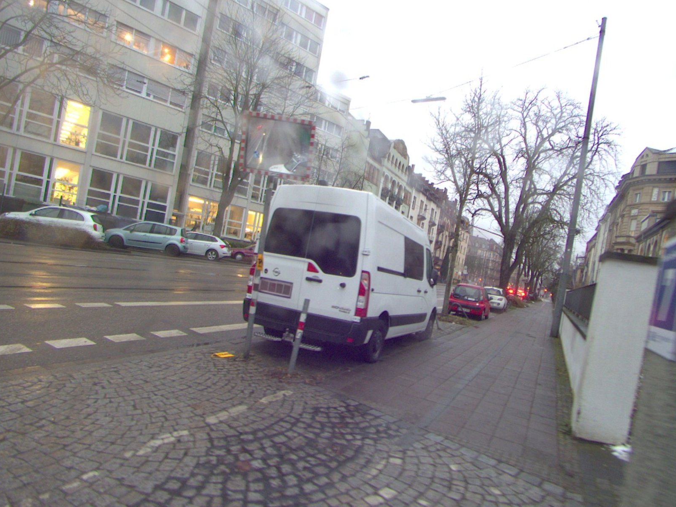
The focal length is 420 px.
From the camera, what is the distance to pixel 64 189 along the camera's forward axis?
2821cm

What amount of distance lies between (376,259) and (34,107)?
1340 inches

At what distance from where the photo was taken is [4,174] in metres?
26.4

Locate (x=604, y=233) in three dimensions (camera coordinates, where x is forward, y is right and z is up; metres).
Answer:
(70.72, 47.04, 3.30)

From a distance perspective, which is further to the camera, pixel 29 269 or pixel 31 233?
pixel 31 233

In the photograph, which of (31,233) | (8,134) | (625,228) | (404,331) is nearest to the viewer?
(404,331)

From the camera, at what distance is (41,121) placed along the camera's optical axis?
30.9m

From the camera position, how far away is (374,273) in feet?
19.1

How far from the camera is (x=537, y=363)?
8432 millimetres

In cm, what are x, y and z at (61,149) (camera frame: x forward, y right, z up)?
(2774, -1745, 632)

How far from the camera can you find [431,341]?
945cm

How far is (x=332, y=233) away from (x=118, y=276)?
7.61m

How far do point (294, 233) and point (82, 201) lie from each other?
28.0m

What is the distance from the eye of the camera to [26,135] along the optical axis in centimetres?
2672

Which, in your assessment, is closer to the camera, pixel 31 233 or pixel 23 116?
pixel 31 233

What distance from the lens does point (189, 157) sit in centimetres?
3626

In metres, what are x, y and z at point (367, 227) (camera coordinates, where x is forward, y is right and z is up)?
(5.85, 0.42, 0.35)

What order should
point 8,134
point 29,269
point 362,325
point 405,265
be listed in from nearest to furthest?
point 362,325 → point 405,265 → point 29,269 → point 8,134

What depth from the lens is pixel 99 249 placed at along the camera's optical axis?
701 inches

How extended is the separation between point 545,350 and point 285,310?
26.0ft

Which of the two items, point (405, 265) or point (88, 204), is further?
point (88, 204)

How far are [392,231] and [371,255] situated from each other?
103cm

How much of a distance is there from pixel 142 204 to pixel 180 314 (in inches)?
1016
